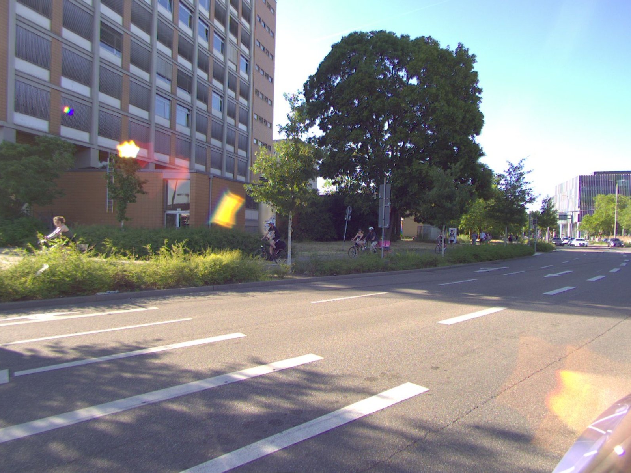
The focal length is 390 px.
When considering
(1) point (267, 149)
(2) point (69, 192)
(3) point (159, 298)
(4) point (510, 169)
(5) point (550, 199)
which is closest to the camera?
(3) point (159, 298)

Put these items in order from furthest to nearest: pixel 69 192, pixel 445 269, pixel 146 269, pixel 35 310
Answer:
pixel 69 192 → pixel 445 269 → pixel 146 269 → pixel 35 310

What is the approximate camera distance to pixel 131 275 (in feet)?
31.5

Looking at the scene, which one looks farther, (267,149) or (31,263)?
(267,149)

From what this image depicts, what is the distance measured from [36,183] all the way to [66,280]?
1794 centimetres

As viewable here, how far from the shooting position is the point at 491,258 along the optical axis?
82.8 feet

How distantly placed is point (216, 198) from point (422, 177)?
15.3 meters

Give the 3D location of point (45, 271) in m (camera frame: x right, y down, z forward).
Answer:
(-6.11, 0.77, 8.43)

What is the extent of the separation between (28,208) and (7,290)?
2574cm

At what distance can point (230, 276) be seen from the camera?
11560 mm

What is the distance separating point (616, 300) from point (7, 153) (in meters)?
29.0

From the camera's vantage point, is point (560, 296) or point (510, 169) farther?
point (510, 169)

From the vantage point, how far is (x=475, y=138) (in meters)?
33.9

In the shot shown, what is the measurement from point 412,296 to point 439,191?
40.5 ft

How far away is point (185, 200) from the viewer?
2844 cm

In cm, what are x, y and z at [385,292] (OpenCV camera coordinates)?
(184, 144, 1064)

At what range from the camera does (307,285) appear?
1195cm

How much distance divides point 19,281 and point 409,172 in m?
26.5

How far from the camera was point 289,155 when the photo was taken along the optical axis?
524 inches

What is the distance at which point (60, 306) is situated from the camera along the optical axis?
7648 millimetres

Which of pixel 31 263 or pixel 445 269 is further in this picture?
pixel 445 269

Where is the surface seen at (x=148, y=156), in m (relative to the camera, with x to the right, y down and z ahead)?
(-16.44, -7.58, 37.29)

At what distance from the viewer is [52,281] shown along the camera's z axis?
8.41 meters
